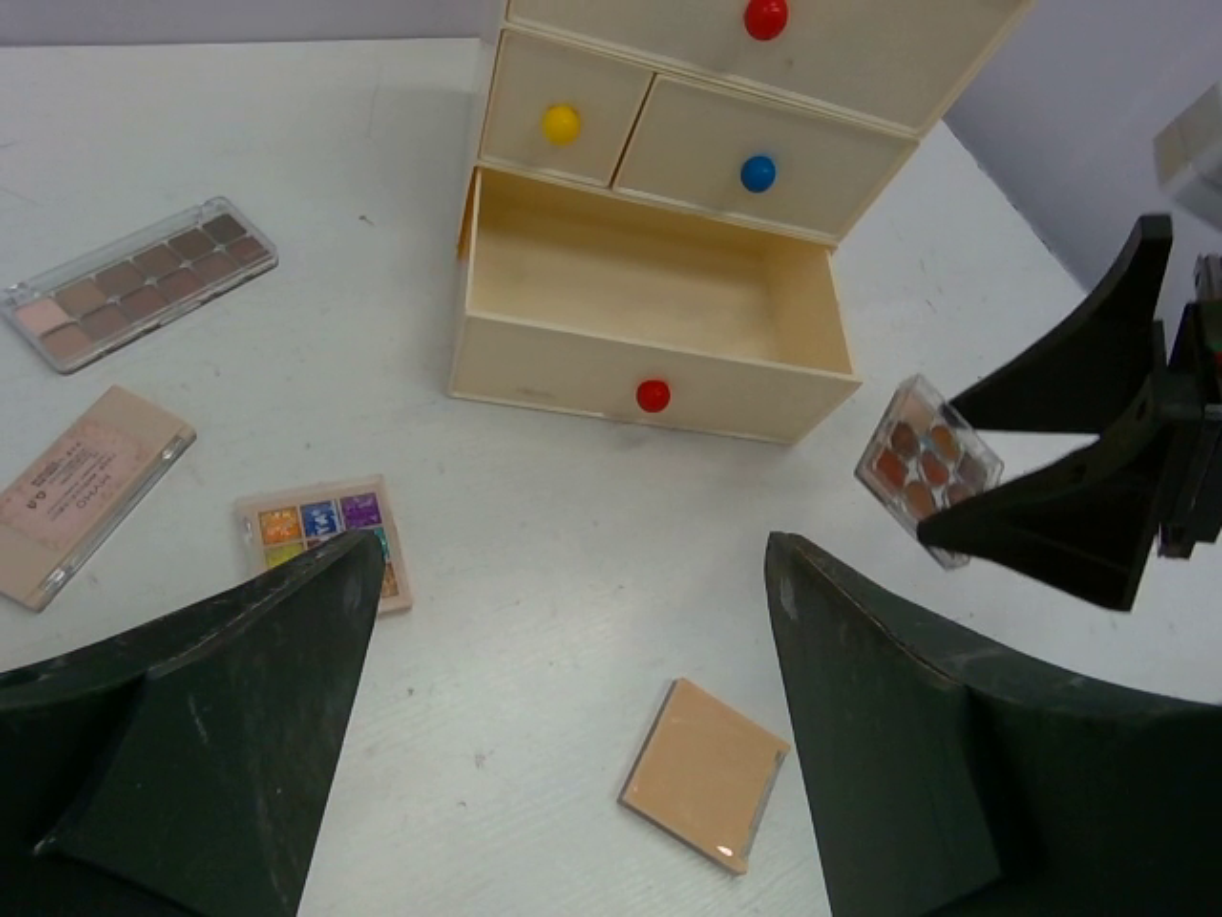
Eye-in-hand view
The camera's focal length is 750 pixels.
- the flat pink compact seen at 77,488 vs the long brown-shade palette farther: The long brown-shade palette.
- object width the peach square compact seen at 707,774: 7.0 cm.
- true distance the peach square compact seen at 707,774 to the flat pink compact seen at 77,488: 32.4 cm.
